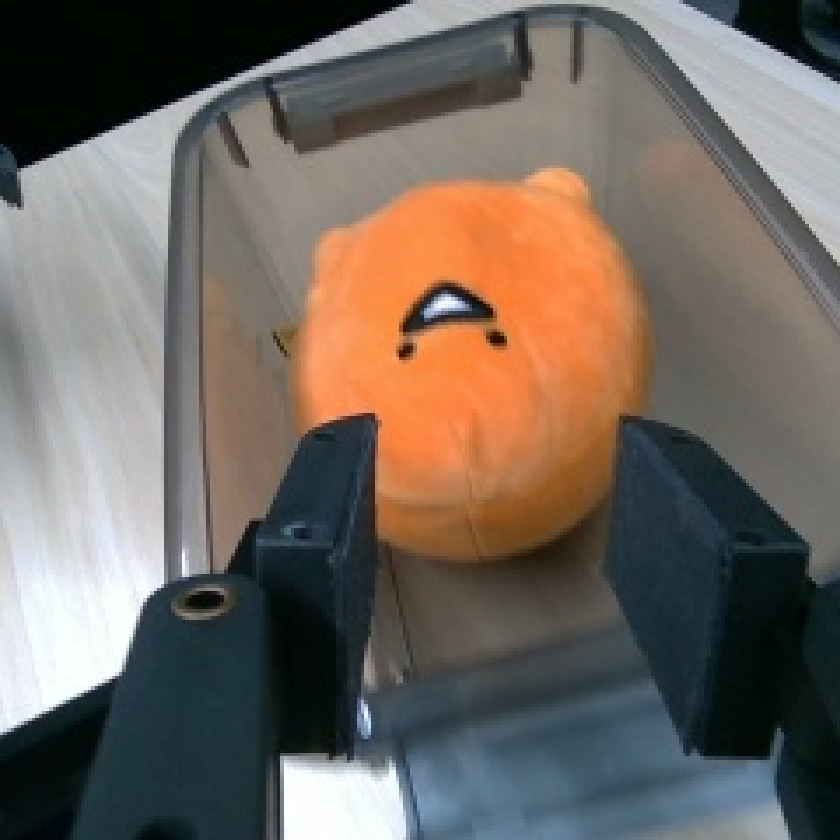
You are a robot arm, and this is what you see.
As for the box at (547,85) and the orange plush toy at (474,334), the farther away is the box.
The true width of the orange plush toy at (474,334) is 11 cm.
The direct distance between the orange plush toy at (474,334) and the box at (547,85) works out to 13 cm.
